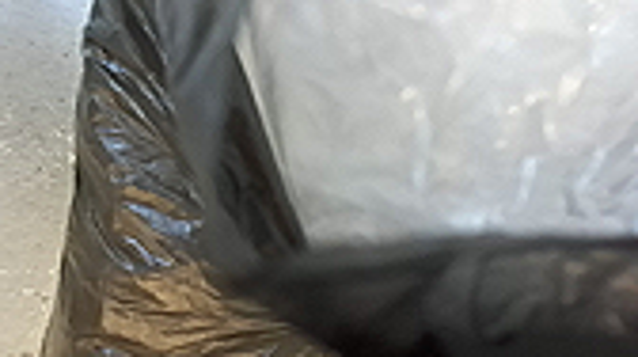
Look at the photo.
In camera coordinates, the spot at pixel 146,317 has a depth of 14.0 centimeters.
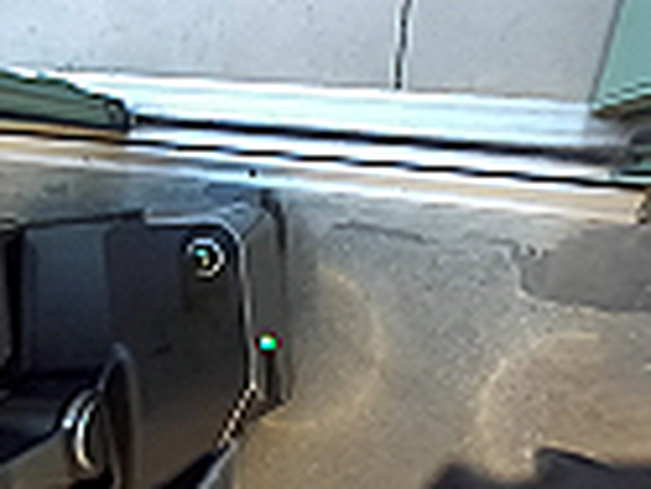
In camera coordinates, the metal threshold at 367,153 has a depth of 89.5 centimeters.
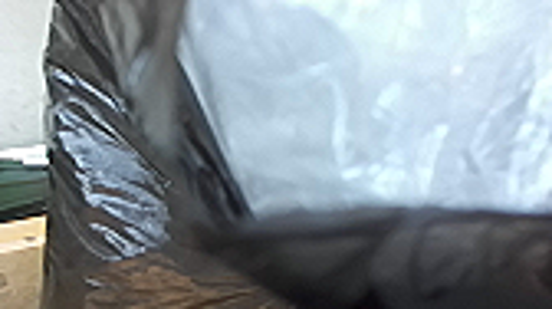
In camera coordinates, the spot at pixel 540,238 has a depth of 14.2 centimeters.
